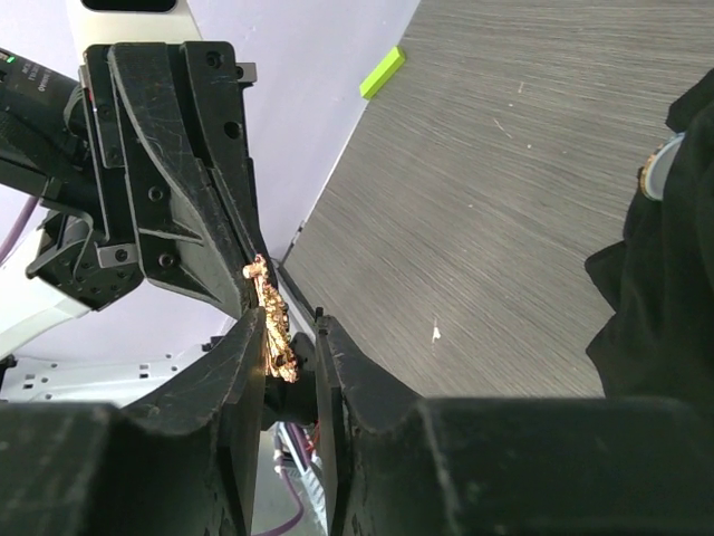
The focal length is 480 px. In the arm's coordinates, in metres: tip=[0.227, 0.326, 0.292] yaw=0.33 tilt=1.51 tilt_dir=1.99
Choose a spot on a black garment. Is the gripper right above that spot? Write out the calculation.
Black garment: at (679, 346)
Going straight down, the gripper lands at: (289, 324)
Offset right in the picture ~ 0.035 m
Offset up in the picture ~ 0.039 m, ignoring height (the point only appears below the landing spot because of the viewpoint)
Picture right, in the arm's axes = (cos(yaw), sin(yaw)) = (cos(0.33), sin(0.33)) = (0.946, 0.324)
Picture up, in the arm's axes = (-sin(yaw), cos(yaw)) = (-0.324, 0.946)
Move = offset right * picture right + offset up * picture up = 0.035 * (0.946, 0.324) + 0.039 * (-0.324, 0.946) = (0.020, 0.048) m
New position = tip + move = (0.227, 0.326) + (0.020, 0.048) = (0.247, 0.374) m
Length of the move = sqrt(0.020**2 + 0.048**2) = 0.052 m
Lined up (within 0.02 m)? 0.052 >= 0.02, so no
